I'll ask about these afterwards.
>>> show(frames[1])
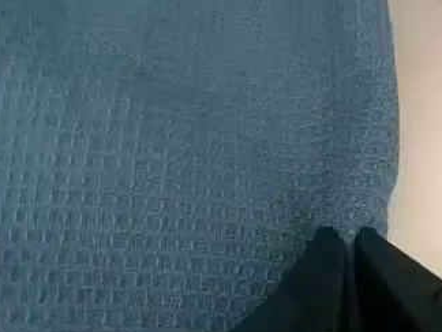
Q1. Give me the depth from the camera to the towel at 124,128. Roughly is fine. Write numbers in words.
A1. twelve centimetres

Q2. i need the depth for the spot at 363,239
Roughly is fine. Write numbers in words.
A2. nine centimetres

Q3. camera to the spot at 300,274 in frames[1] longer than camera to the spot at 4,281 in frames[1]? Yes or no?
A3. no

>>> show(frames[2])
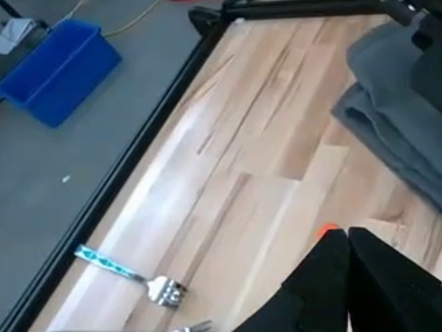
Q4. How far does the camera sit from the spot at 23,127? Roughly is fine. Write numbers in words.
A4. two hundred seventy-one centimetres

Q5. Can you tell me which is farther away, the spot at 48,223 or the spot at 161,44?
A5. the spot at 161,44

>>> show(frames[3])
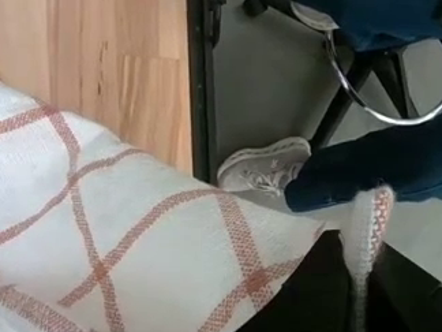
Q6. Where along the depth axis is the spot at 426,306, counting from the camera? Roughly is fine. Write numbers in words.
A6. six centimetres

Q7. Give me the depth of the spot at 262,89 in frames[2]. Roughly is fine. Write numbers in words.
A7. sixty-four centimetres

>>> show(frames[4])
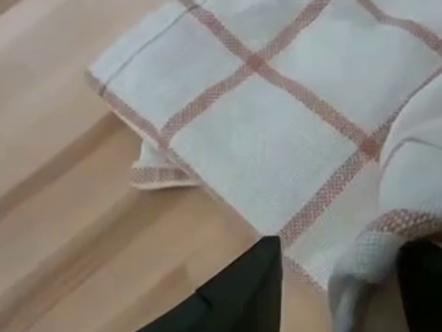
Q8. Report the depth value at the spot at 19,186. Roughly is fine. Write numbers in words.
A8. twenty-three centimetres

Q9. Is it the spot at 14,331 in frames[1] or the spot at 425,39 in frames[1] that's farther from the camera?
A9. the spot at 425,39 in frames[1]

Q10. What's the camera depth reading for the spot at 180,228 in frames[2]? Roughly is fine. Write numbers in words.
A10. fifty-six centimetres

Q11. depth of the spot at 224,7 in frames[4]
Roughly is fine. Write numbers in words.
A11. twenty-two centimetres

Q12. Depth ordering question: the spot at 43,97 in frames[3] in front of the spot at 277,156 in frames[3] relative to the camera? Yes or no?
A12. yes

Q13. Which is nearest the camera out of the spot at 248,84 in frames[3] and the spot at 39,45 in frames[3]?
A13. the spot at 39,45 in frames[3]

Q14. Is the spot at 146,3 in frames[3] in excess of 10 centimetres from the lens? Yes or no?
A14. yes

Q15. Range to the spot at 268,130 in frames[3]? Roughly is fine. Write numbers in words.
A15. one hundred fourteen centimetres

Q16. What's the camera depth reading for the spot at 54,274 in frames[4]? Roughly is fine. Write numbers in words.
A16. twenty-one centimetres

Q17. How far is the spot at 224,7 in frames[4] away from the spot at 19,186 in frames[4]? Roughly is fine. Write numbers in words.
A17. thirteen centimetres

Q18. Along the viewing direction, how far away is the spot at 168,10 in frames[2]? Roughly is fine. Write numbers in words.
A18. two hundred seventy-two centimetres

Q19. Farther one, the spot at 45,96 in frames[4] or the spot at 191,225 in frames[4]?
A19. the spot at 45,96 in frames[4]

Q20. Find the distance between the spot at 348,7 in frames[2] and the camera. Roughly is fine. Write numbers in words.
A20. sixty-three centimetres

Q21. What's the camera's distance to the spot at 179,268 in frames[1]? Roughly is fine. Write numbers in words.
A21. eleven centimetres

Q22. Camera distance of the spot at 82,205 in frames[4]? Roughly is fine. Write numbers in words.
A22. twenty-two centimetres

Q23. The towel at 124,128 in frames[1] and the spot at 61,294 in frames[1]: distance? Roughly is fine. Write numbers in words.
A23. four centimetres

